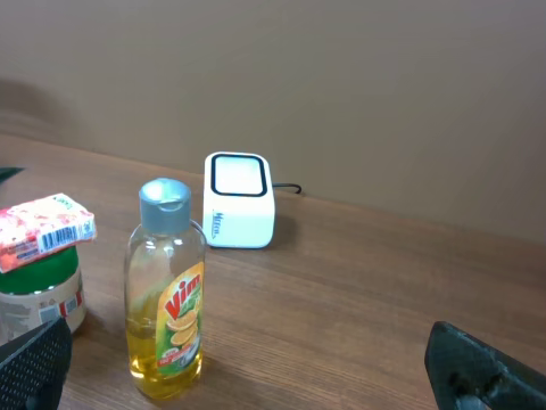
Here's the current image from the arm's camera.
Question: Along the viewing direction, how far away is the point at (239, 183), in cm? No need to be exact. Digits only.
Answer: 48

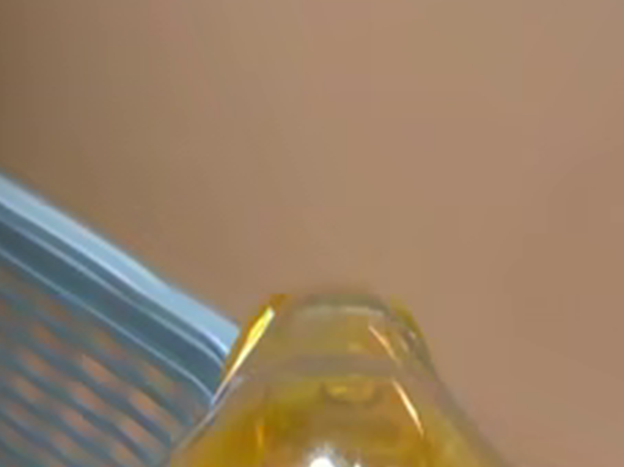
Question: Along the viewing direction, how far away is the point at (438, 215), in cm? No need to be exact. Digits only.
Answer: 55

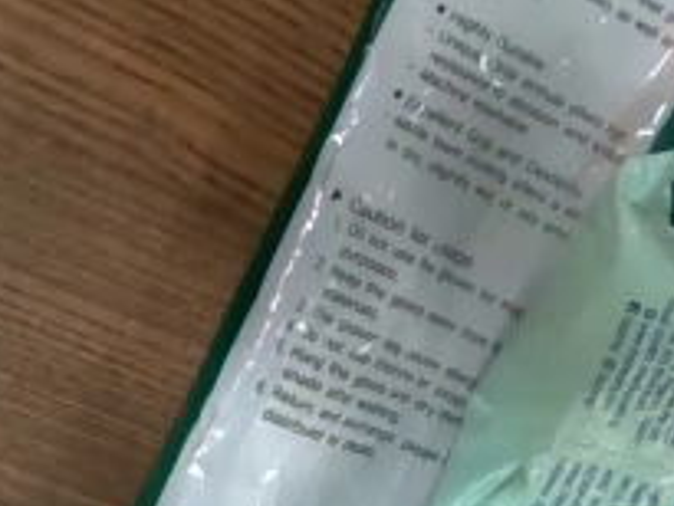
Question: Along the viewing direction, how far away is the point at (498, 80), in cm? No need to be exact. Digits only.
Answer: 18

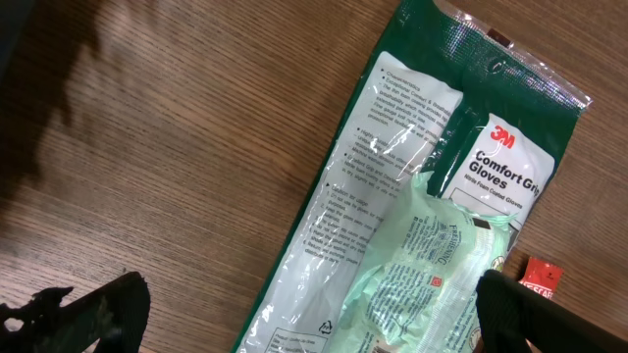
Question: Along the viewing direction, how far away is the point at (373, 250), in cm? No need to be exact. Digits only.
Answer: 16

